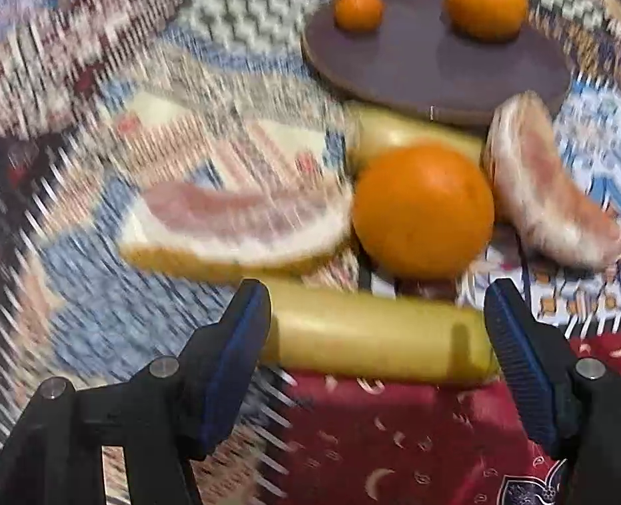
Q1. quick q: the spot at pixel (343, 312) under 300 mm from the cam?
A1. yes

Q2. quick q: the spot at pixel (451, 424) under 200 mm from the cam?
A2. yes

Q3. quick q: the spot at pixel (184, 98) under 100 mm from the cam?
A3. no

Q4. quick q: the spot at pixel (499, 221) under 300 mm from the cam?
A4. yes

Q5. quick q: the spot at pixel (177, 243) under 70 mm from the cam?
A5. no

